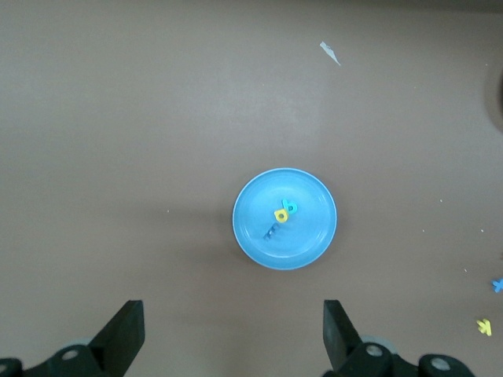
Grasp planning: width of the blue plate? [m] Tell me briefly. About 0.197 m, judging by the image.
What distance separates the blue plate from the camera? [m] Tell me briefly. Its depth is about 0.599 m.
